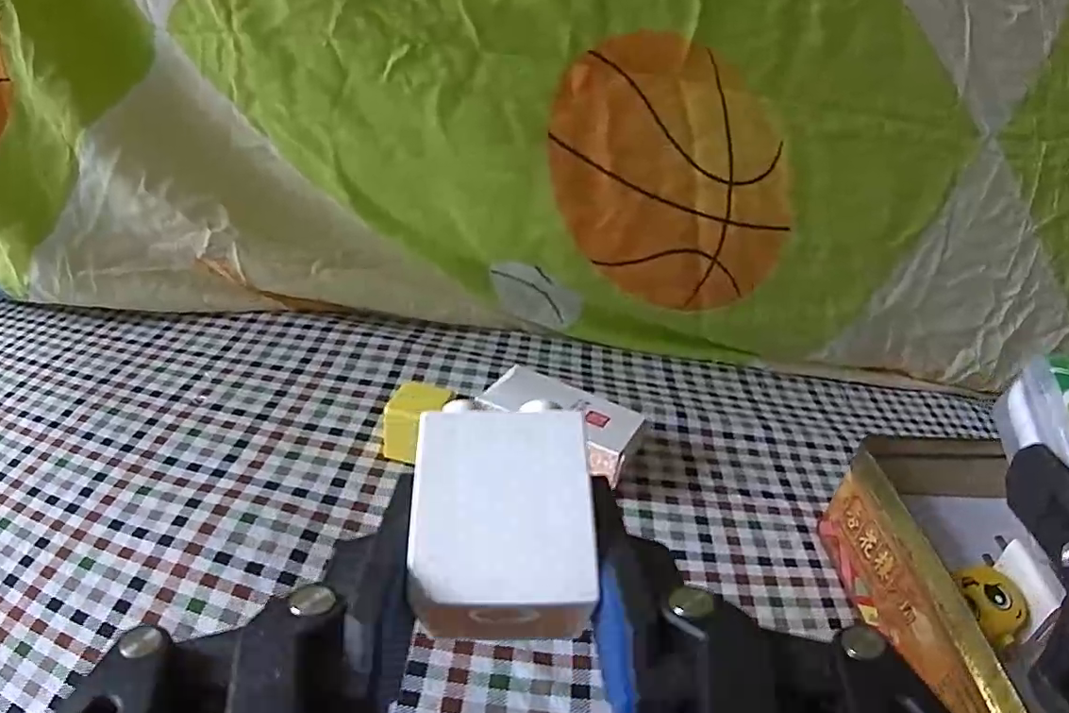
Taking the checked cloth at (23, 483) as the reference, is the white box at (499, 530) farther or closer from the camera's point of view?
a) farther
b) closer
b
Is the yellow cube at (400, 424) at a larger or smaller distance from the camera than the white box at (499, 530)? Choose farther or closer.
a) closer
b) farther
b
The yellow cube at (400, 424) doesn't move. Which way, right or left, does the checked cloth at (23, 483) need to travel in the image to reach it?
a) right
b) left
a
